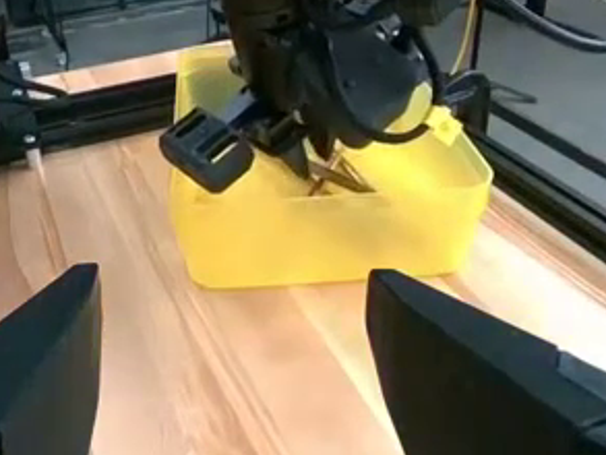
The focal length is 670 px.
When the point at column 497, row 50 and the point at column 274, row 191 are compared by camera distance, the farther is the point at column 497, row 50.
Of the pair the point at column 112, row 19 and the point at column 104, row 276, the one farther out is the point at column 112, row 19.
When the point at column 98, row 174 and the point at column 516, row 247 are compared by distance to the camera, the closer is the point at column 516, row 247.
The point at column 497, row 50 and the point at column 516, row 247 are 109 inches apart.
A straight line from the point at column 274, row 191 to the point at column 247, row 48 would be 6 inches long.
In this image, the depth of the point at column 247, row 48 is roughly 15 inches.
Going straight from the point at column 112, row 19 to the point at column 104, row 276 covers 130 inches.
